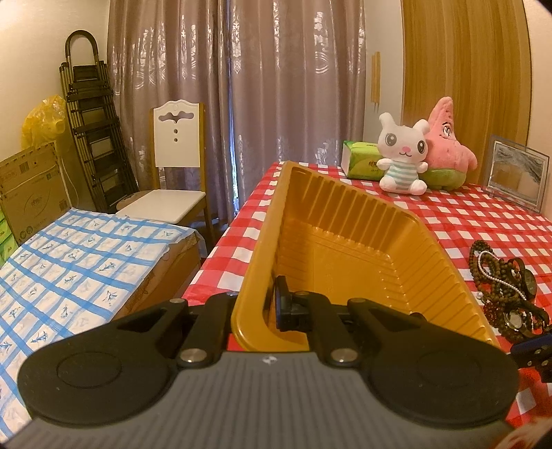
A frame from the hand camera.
**Question:** Depth of the point at (127,197) from the viewer, in meters?
**Answer:** 1.85

**Question:** The point at (177,211) vs the point at (386,207), which is nearer the lens?
**Answer:** point at (386,207)

**Question:** From where this photo was taken, how far away is the point at (265,61), in meters?
**Answer:** 1.36

**Question:** does the camera sit more than 0.08 m from the point at (323,408)
Return a boolean.
**Answer:** false

**Question:** What's the camera's distance to the point at (85,75), in meters?
**Answer:** 1.36

**Question:** Please estimate how far the point at (177,211) lies from the point at (239,143). Give it in meters.
**Answer:** 0.64

**Question:** does the camera sit more than 0.69 m from the point at (239,143)
Return a boolean.
**Answer:** true

**Question:** In the actual world, the point at (386,207) is how far from the point at (127,197), in meters?
**Answer:** 2.02

